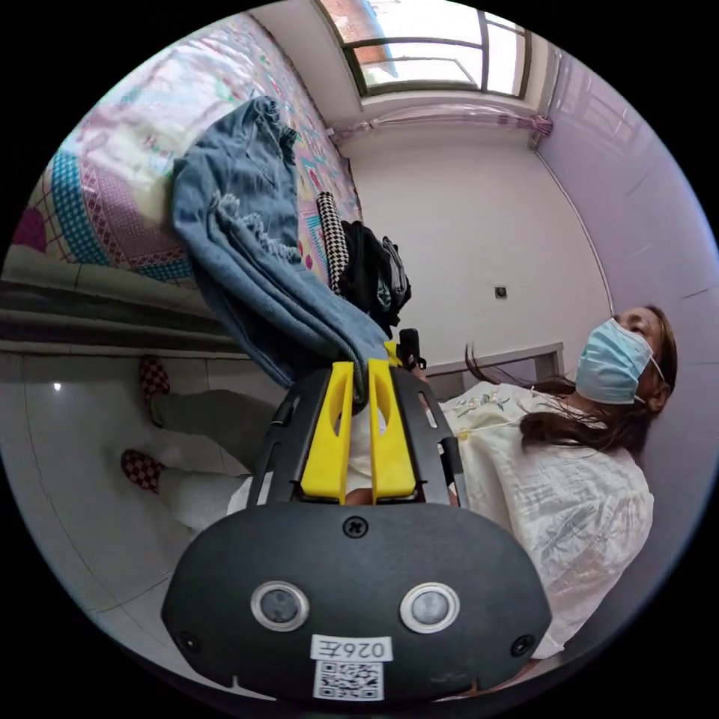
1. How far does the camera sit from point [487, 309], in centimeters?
139.8 cm
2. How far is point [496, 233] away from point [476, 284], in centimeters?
54.2 cm
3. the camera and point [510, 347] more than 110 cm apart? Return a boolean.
true
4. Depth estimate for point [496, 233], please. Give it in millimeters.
1328 mm
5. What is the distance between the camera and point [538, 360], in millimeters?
1369 mm
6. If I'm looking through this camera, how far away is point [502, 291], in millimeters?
1359 mm
